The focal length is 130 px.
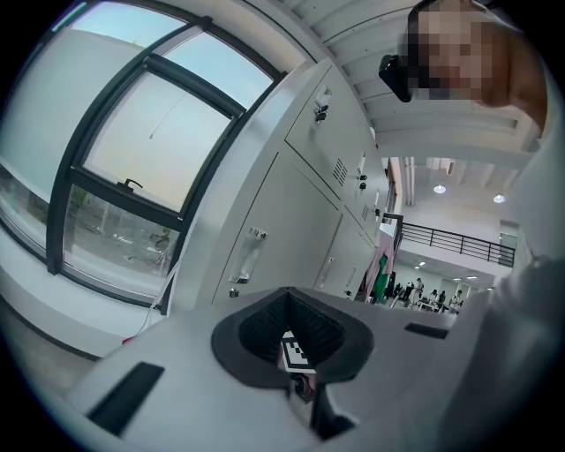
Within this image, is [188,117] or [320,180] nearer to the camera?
[320,180]

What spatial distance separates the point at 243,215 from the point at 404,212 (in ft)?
23.60

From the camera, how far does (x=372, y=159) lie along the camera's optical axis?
541mm

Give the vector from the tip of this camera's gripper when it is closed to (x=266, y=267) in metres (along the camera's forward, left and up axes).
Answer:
(0.155, 0.046, -0.035)

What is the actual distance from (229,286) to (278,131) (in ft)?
1.00

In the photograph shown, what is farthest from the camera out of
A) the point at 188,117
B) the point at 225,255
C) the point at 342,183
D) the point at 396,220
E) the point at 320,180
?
the point at 396,220

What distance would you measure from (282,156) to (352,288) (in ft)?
2.51

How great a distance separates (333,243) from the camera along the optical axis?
16.29 inches

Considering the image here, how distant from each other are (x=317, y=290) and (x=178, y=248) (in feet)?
2.66

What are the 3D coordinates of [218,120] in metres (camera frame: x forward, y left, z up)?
(0.711, 0.449, 0.702)

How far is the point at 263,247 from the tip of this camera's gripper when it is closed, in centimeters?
15.1

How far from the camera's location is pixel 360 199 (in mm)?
504

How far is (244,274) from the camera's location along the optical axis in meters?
0.24

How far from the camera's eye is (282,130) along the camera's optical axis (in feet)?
0.76

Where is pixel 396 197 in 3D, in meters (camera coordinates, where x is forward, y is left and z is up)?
(5.075, -5.210, 1.251)

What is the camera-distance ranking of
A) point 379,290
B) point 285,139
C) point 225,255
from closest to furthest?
point 225,255 → point 285,139 → point 379,290

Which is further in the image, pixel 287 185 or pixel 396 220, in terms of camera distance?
pixel 396 220

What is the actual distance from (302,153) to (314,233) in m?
0.20

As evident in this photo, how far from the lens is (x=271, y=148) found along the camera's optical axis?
0.23 m

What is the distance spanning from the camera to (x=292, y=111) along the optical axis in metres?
0.23

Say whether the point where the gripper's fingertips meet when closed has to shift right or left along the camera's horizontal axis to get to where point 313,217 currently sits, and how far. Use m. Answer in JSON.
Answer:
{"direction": "right", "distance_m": 0.065}

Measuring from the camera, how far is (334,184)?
0.36 meters

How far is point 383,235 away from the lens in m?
1.35

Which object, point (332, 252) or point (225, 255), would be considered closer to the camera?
point (225, 255)

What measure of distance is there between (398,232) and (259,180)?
3.75 meters

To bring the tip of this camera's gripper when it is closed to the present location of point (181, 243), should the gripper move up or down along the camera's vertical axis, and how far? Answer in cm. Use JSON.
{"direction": "down", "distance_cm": 6.4}

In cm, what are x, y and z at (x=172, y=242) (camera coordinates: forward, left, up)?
(73.7, 75.5, -12.3)
